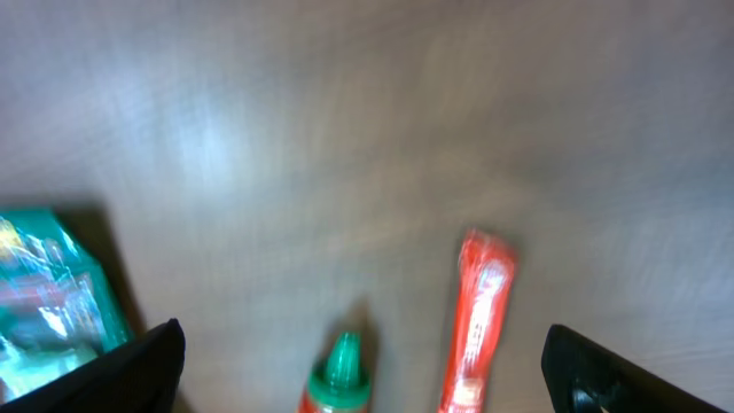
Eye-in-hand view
In the actual world, point (109, 160) is how far from point (592, 90)? No need to be exact.
roughly 28 cm
In the actual world, point (295, 384) is how far from point (342, 314)? No need to be exact.
roughly 8 cm
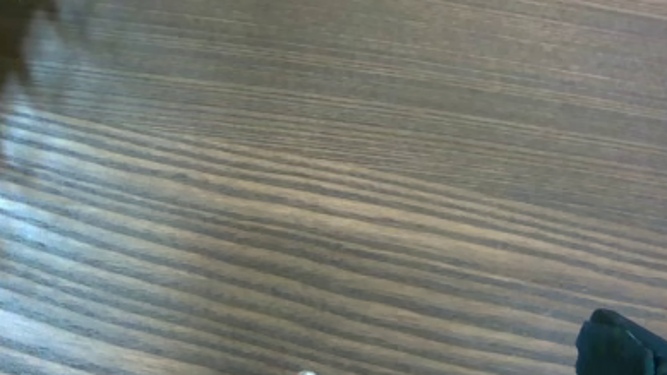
In the actual world, point (330, 312) is how far from point (120, 86)? No need to be exact.
roughly 13 cm
In the actual world, point (631, 314) is how far from point (549, 204)? No need to be exact.
roughly 5 cm
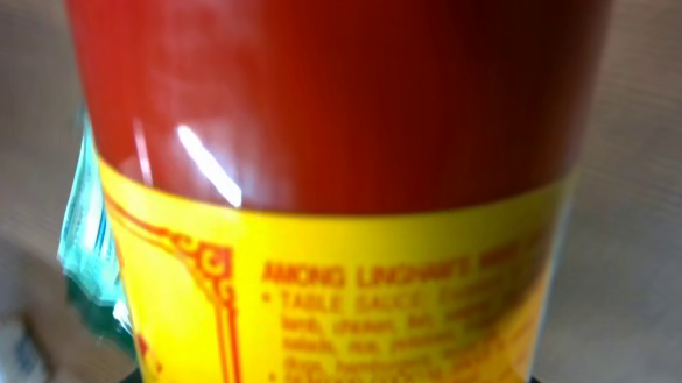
In the actual world, point (541, 376) is how far from point (588, 350)? No need to be exact.
roughly 2 cm
In the actual world, point (679, 234) is how far from point (75, 211)? No need to be exact.
roughly 24 cm
